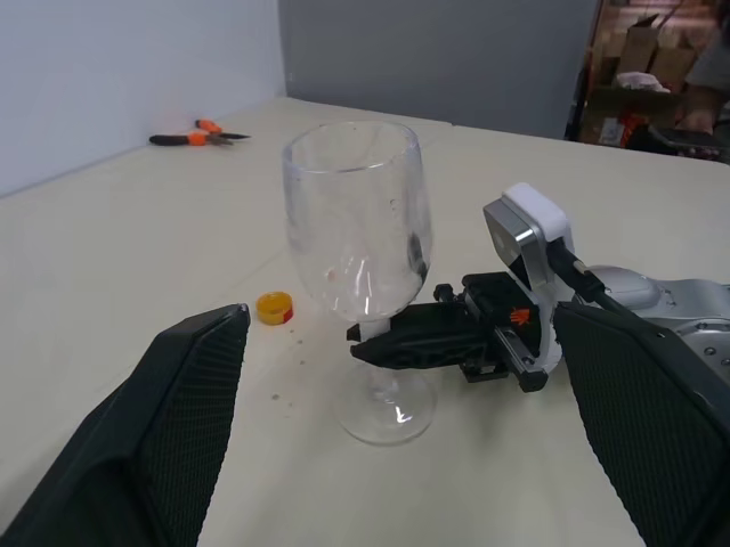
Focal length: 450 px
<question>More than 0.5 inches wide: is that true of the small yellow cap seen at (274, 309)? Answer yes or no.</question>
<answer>yes</answer>
